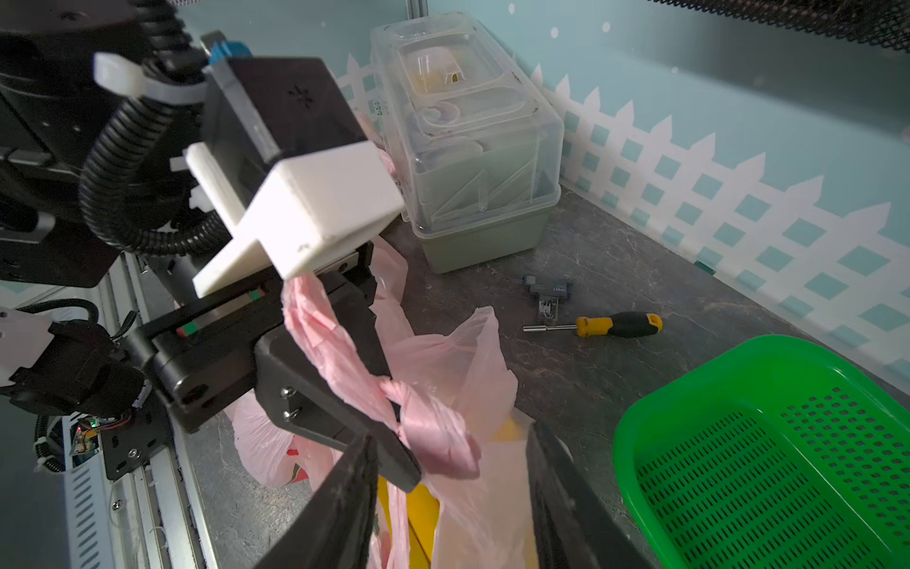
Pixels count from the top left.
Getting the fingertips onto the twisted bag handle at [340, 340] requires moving four centimetres left, two centimetres up and three centimetres forward.
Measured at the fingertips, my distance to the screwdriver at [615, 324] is forty-one centimetres.
